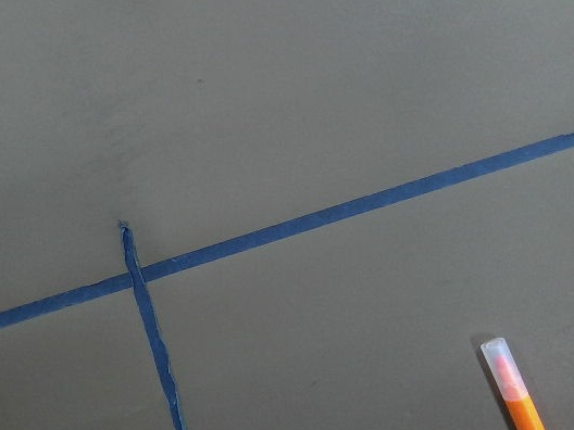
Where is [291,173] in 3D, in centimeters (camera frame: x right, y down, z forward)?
(0.3, -2.7, 33.1)

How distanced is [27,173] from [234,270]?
0.495ft

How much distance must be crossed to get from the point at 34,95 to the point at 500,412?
368mm

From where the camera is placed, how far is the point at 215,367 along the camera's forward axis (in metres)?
0.326

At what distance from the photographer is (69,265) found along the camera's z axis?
32.8 centimetres

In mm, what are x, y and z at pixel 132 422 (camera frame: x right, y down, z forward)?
(-100, 134, 324)

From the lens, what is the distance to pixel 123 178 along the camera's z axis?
13.01 inches

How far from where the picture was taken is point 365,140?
1.092 ft

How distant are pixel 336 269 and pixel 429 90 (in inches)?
5.23

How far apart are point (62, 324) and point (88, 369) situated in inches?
1.34

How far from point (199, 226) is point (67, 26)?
160mm

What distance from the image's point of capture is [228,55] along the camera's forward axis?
334mm

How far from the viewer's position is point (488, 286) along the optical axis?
330mm

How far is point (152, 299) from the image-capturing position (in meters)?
0.328

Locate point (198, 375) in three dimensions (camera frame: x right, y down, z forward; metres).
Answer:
(-0.057, 0.104, 0.326)

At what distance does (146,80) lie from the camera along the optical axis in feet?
1.092

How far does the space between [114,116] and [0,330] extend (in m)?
0.158

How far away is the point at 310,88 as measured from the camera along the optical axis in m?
0.334
